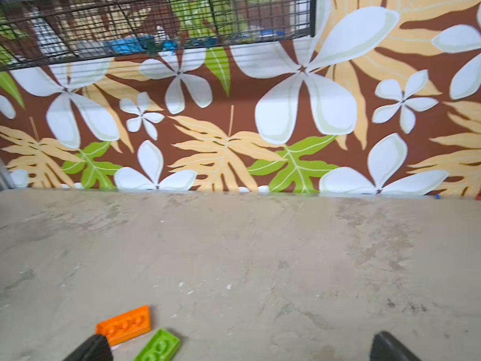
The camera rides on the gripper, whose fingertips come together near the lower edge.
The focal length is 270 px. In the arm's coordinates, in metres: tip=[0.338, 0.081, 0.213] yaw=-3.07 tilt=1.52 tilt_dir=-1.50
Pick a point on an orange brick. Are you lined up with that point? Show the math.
Orange brick: pixel (129, 324)
Spot straight below the gripper: below the picture
Error right in the picture ~ -0.157 m
Error up in the picture ~ 0.158 m
Picture right, in the arm's axes = (cos(yaw), sin(yaw)) = (cos(-3.07), sin(-3.07)) = (-0.997, -0.072)
Picture up, in the arm's axes = (-sin(yaw), cos(yaw)) = (0.072, -0.997)
Move = error right * picture right + error up * picture up = -0.157 * (-0.997, -0.072) + 0.158 * (0.072, -0.997) = (0.168, -0.146) m
Goal = tip + move = (0.338, 0.081) + (0.168, -0.146) = (0.506, -0.065) m
Length of the move = sqrt(0.168**2 + (-0.146)**2) = 0.223 m
Lined up (within 0.02 m)? 0.223 >= 0.02, so no
